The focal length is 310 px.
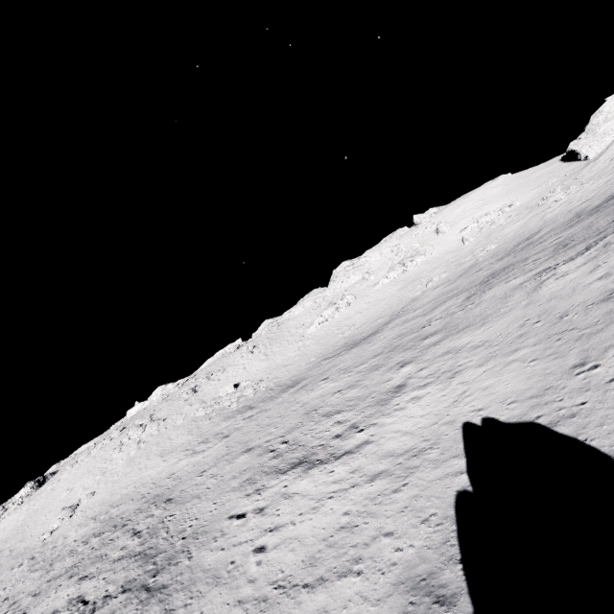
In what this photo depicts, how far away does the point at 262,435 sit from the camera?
25.4 m

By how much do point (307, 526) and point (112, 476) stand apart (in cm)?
3551

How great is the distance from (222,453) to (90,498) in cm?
2065

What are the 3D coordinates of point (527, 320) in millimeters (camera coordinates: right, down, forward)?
(12528, 792, 17469)

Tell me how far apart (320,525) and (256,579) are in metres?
2.97

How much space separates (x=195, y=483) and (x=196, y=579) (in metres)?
10.9

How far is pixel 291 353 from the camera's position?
51.5 meters

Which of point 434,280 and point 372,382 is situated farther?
point 434,280

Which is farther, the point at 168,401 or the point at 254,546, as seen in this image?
the point at 168,401

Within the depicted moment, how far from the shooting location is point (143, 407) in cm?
6269

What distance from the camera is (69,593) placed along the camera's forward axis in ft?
56.2

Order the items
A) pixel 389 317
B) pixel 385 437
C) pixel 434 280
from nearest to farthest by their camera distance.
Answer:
pixel 385 437
pixel 389 317
pixel 434 280

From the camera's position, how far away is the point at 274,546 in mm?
12719

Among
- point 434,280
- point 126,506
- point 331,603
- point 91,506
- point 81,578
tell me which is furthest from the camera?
point 434,280

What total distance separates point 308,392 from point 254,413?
25.7 ft

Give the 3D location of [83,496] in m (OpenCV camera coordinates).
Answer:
(-26.00, 22.08, 35.78)

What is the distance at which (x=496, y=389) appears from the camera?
554 inches

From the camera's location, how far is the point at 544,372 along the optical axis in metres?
12.9

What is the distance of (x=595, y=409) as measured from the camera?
982 cm

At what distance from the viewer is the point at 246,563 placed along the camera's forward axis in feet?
41.3

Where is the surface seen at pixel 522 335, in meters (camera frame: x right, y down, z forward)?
(11.61, 1.53, 16.55)

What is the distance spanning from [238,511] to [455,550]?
12.0 meters

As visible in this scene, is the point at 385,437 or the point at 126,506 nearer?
the point at 385,437
